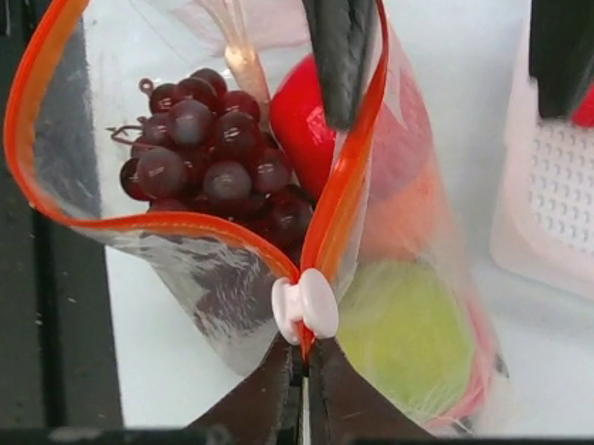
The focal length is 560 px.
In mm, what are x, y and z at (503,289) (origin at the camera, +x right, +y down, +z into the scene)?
(147, 48, 386)

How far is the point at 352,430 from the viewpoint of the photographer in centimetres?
7.7

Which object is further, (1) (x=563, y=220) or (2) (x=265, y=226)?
(1) (x=563, y=220)

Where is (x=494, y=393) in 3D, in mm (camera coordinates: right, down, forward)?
(131, 114, 357)

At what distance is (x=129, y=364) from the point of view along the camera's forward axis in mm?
336

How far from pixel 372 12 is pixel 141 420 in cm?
28.4

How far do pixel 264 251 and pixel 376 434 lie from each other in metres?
0.07

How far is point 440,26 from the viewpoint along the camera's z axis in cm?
47.0

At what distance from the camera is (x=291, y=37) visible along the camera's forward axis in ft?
0.92

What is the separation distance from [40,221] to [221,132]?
0.599ft

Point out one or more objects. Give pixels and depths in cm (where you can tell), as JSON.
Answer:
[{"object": "white slider", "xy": [305, 305], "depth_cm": 12.4}, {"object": "zip-top bag", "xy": [142, 233], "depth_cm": 17.9}, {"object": "red apple", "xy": [302, 119], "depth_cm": 25.0}, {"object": "green fruit", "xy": [407, 332]}]

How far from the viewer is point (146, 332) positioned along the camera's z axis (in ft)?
1.13

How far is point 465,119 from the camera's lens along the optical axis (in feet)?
1.44

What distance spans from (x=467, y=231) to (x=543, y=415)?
137mm

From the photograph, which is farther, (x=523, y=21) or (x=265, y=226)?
(x=523, y=21)

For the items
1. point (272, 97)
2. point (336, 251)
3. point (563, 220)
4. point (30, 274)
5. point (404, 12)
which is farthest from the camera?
point (404, 12)

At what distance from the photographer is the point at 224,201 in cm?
24.1

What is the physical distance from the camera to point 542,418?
35.4cm
